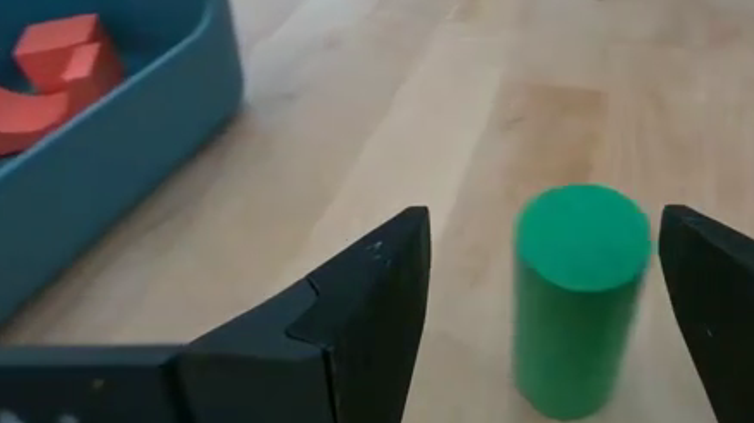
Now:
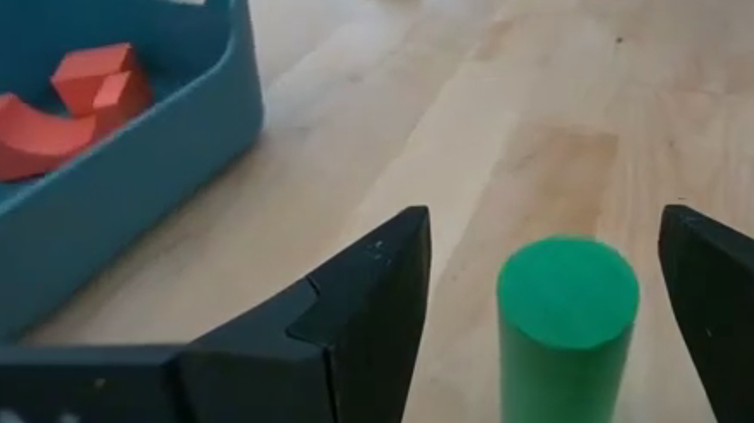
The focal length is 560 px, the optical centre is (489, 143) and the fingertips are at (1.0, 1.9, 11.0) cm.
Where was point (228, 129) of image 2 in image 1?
[207, 100]
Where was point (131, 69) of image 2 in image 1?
[100, 40]
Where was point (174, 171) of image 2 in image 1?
[157, 144]
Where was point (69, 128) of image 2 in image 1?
[38, 104]
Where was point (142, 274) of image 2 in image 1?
[126, 255]
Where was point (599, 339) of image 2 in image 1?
[616, 281]
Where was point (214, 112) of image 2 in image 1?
[192, 83]
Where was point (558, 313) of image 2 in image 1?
[574, 257]
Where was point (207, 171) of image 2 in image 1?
[190, 143]
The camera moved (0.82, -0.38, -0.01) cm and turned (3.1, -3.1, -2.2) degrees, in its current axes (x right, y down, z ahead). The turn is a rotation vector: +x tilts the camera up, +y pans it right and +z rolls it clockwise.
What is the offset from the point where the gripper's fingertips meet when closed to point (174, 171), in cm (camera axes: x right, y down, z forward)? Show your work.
Same point in image 1: (157, 144)
Lens distortion: small
Without the rotation = (157, 144) rotated by (-3.1, 3.1, 2.2) degrees = (196, 162)
Shift in x = 196 - 174 = 22 px
Pixels from centre = 196 - 489 = -293 px
Depth = (focal length * move right - pixels from centre * move ahead) / shift = (560 * 0.82 - (-293) * (-0.01)) / 22 = (459.2 - 2.93) / 22 = 456.27 / 22 = 20.7 cm
Right of the camera: about -11.8 cm
Down from the camera: about 1.0 cm
Offset = (right, down, depth) - fingertips = (-11.8, 1.0, 20.7) - (1.0, 1.9, 11.0) = (-12.8, -0.9, 9.7) cm
Between the fingers? no
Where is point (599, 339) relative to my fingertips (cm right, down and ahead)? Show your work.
Same point in image 1: (616, 281)
Lens distortion: small
Without the rotation = (616, 281) rotated by (-3.1, 3.1, 2.2) degrees = (644, 321)
Shift in x = 644 - 599 = 45 px
Pixels from centre = 644 - 489 = 155 px
Depth = (focal length * move right - pixels from centre * move ahead) / shift = (560 * 0.82 - 155 * (-0.01)) / 45 = (459.2 - (-1.55)) / 45 = 460.75 / 45 = 10.2 cm
Right of the camera = (x - centre x) * depth / focal length = (599 - 489) * 10.2 / 560 = 2.0 cm
Down from the camera = (y - centre y) * depth / focal length = (339 - 143) * 10.2 / 560 = 3.6 cm
Offset = (right, down, depth) - fingertips = (2.0, 3.6, 10.2) - (1.0, 1.9, 11.0) = (1.0, 1.7, -0.8) cm
Between the fingers? maybe
